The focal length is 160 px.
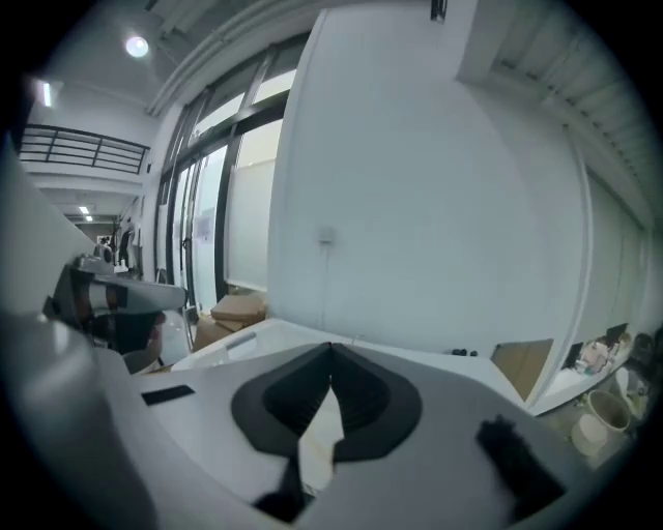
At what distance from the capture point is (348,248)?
2.677 feet

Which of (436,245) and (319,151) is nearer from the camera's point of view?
(436,245)

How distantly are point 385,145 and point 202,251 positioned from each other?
6.933ft

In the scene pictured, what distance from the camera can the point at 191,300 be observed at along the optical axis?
165.7cm

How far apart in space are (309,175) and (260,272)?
0.957 metres

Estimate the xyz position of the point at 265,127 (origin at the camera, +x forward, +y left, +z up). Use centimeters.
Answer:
(129.3, 72.3, 150.7)

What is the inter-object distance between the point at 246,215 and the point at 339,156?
109.4 centimetres

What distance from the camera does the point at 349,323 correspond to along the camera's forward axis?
0.846m

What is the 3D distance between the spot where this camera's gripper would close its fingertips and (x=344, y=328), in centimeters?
81.3

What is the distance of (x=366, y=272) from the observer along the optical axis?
797 mm

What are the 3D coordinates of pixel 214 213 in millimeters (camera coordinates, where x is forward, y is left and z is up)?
(1466, 1314, 591)

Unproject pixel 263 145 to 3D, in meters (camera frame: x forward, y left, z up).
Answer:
(1.314, 0.715, 1.261)

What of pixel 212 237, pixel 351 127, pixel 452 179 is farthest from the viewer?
pixel 212 237

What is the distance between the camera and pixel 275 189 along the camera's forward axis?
908 mm

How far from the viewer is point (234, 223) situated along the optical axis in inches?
57.52

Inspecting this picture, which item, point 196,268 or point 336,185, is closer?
point 336,185

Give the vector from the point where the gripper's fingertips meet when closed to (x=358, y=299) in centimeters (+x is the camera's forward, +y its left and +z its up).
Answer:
(71.4, -14.9, -12.5)

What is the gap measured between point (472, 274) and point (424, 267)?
0.876ft

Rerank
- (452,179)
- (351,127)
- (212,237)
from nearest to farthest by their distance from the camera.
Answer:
(452,179), (351,127), (212,237)

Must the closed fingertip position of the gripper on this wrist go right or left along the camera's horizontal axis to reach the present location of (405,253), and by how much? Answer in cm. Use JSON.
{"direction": "right", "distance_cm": 36.7}

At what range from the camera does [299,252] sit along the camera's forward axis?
0.906 m

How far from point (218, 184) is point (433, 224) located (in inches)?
82.98

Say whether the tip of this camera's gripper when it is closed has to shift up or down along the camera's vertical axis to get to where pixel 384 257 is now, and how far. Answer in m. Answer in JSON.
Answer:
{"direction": "up", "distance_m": 0.099}

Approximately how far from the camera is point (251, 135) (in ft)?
4.466

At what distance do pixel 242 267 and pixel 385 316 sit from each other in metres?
1.380

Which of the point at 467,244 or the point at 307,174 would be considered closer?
the point at 467,244

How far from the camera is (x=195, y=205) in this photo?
1.615 m
